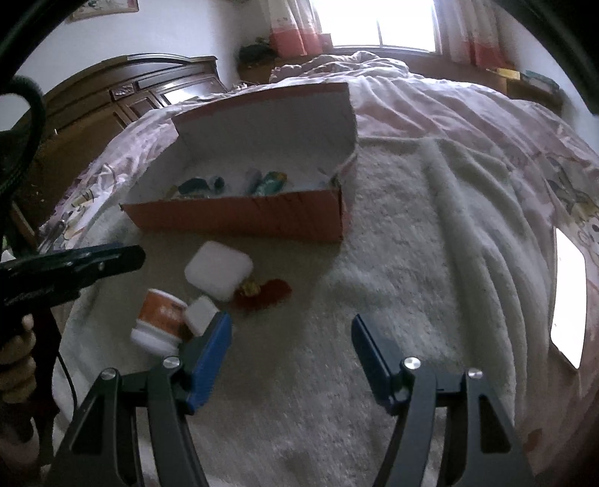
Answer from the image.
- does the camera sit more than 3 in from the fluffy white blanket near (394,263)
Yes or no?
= yes
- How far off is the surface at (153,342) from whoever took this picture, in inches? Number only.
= 4.9
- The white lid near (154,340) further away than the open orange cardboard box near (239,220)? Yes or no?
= no
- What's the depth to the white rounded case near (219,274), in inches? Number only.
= 6.7
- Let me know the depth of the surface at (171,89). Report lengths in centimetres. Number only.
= 109.4
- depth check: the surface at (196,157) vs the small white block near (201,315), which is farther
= surface at (196,157)
